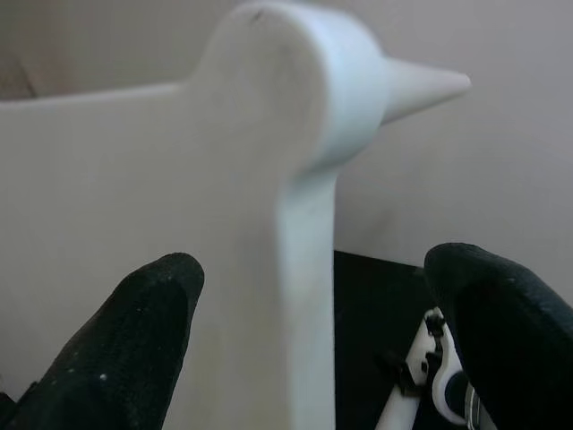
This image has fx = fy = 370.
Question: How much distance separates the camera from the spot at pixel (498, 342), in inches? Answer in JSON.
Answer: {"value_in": 3}

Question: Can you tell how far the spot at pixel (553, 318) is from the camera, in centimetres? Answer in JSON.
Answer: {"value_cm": 6}

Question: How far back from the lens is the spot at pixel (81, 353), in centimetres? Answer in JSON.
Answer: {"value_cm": 6}

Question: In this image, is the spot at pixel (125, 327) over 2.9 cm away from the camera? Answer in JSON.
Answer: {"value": true}

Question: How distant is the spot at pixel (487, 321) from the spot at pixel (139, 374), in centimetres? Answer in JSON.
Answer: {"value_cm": 7}

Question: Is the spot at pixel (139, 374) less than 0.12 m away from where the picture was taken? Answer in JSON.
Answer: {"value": true}

